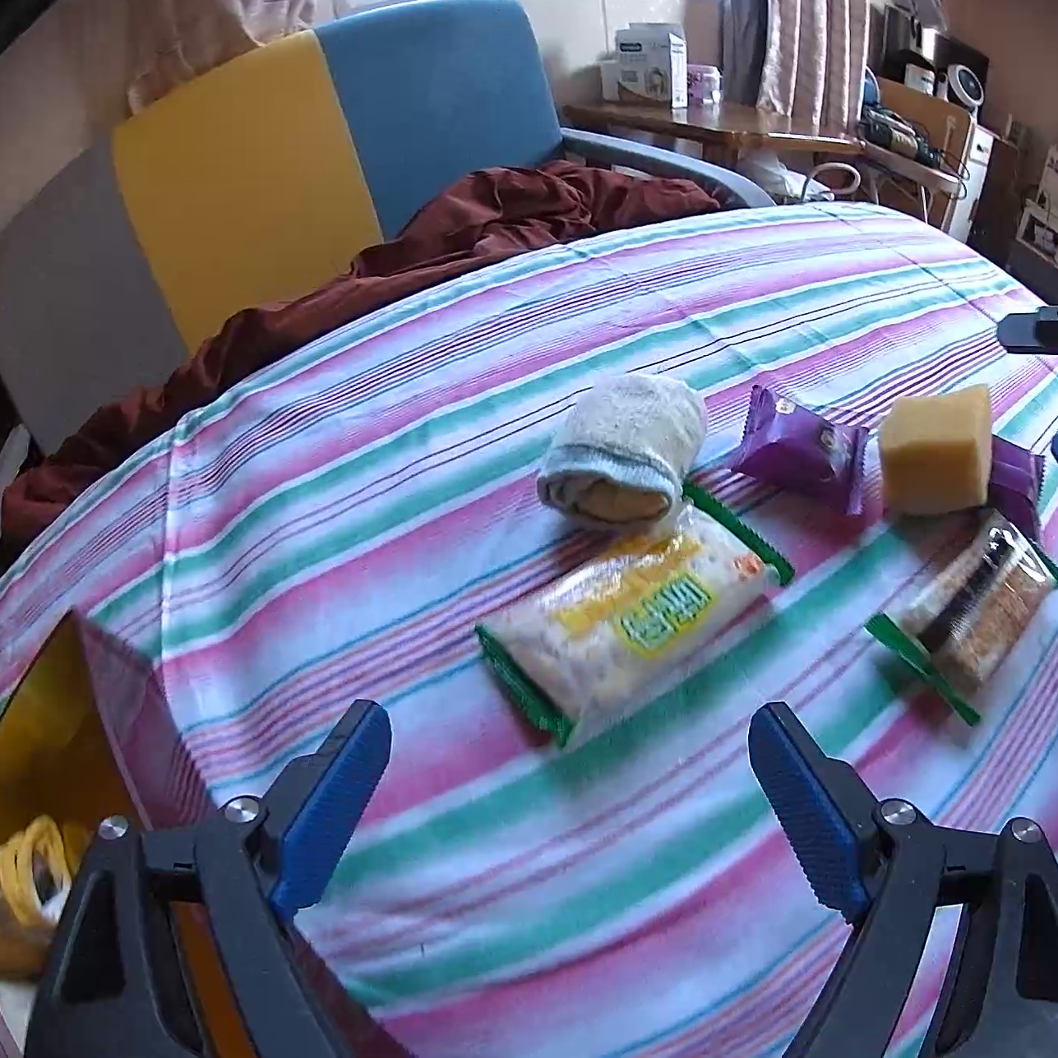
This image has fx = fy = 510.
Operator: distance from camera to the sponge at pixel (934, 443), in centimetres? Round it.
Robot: 17 cm
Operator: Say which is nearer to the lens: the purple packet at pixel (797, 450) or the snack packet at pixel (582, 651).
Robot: The snack packet
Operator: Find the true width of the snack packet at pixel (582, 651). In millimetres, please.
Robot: 49 mm
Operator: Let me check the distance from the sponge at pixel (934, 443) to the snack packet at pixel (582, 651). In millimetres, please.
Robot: 176 mm
